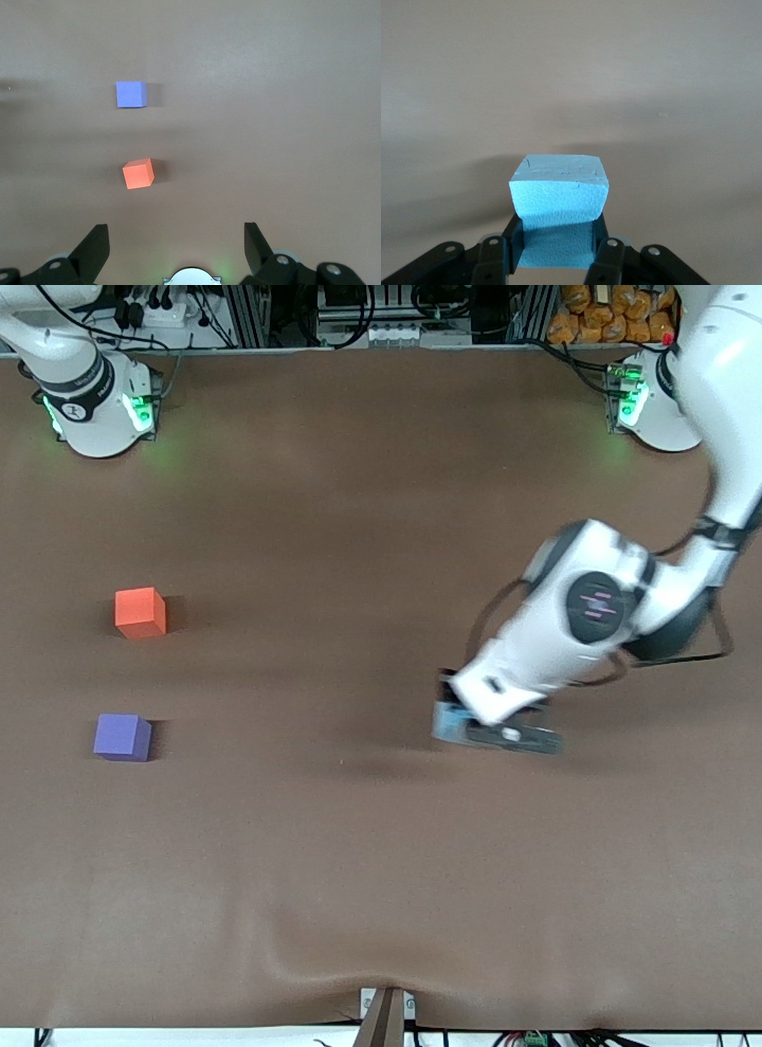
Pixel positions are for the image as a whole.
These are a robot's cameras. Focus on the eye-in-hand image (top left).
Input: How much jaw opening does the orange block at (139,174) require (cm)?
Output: 7.7 centimeters
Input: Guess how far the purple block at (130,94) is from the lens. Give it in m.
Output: 0.552 meters
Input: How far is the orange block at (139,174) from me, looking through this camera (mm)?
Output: 593 millimeters
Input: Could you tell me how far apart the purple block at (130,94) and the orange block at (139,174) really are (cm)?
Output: 20.3 centimeters
